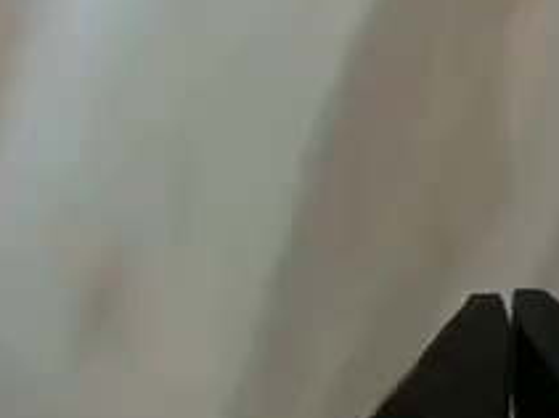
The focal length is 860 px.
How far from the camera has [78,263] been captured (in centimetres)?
29.0

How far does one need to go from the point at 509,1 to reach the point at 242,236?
0.387 feet

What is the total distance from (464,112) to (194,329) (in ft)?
0.378

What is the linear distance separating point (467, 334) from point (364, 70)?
0.649ft

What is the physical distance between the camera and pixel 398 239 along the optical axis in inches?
11.40

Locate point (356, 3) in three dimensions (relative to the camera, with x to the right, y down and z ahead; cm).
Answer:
(2.5, -6.6, 27.4)

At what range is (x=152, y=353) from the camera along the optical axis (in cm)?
29.6

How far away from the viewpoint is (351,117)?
0.923 feet

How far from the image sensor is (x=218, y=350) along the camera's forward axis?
296 mm

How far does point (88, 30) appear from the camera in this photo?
0.905 ft

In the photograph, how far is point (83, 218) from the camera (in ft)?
0.942

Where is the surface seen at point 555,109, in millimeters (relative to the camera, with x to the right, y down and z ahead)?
(94, -34, 281)

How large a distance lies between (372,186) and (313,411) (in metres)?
0.081

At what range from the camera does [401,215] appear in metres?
0.288

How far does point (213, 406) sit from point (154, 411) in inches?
0.75

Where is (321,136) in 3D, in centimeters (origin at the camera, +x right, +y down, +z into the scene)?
(1.5, -2.4, 28.3)

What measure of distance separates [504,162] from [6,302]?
0.552 feet

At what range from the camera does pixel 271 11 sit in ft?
0.901
